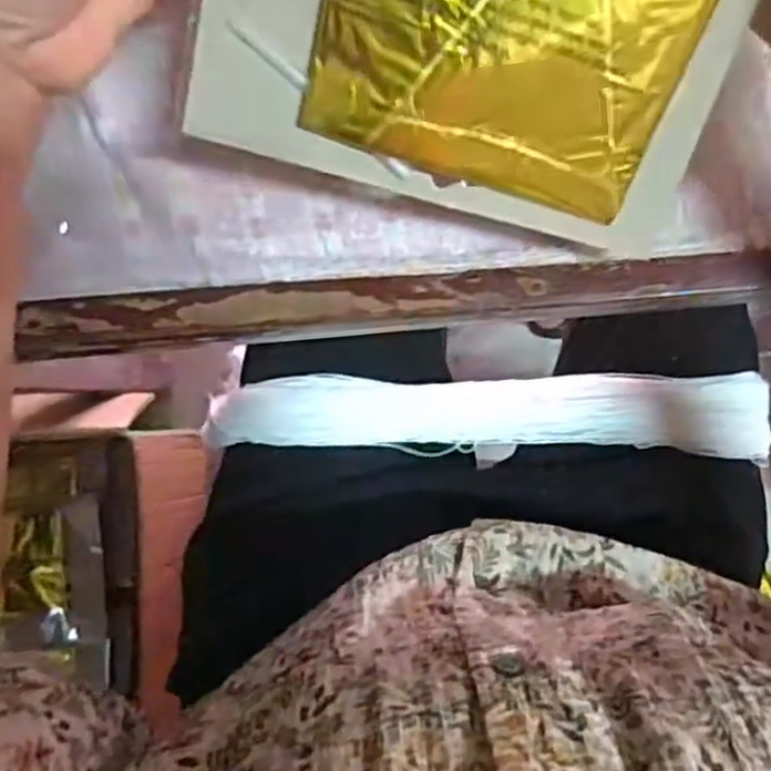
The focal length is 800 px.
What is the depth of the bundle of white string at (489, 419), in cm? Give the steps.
Opposite edges: (210, 419), (769, 419)
Real span ≈ 37.8 cm
Apparent span = 769 − 210 = 559 px
Depth = focal length × real span ÷ apparent span = 800 × 37.8 ÷ 559 = 54.1 cm
